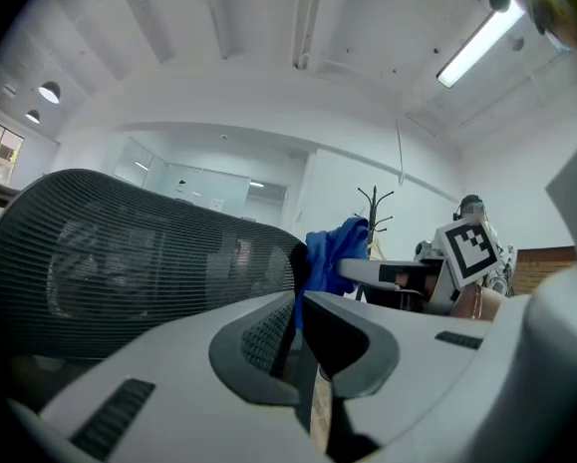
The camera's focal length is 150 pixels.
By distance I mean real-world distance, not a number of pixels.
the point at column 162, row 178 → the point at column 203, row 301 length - 467 centimeters.
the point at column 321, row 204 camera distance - 139 centimeters.
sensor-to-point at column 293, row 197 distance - 333 centimeters.
